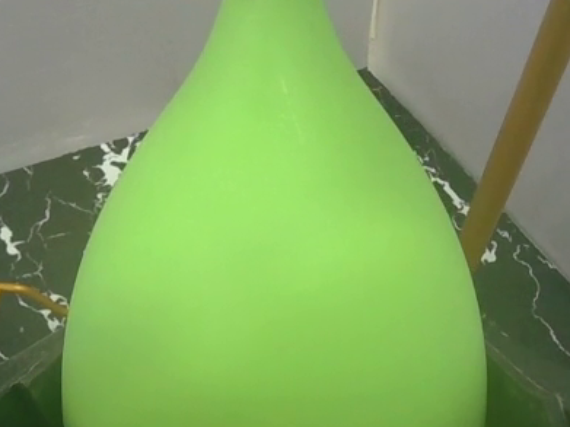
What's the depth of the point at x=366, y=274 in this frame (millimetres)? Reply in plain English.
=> From where the picture was taken, the point at x=366, y=274 is about 80 mm away.
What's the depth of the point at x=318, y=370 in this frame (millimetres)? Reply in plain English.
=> From where the picture was taken, the point at x=318, y=370 is about 78 mm away.
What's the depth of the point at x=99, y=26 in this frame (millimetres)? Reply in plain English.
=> From where the picture was taken, the point at x=99, y=26 is about 464 mm away.
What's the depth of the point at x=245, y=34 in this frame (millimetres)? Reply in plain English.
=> From where the picture was taken, the point at x=245, y=34 is about 85 mm away.
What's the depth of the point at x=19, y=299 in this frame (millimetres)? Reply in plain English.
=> From where the picture was taken, the point at x=19, y=299 is about 415 mm away.
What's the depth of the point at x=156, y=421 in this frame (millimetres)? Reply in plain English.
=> From where the picture was taken, the point at x=156, y=421 is about 81 mm away.
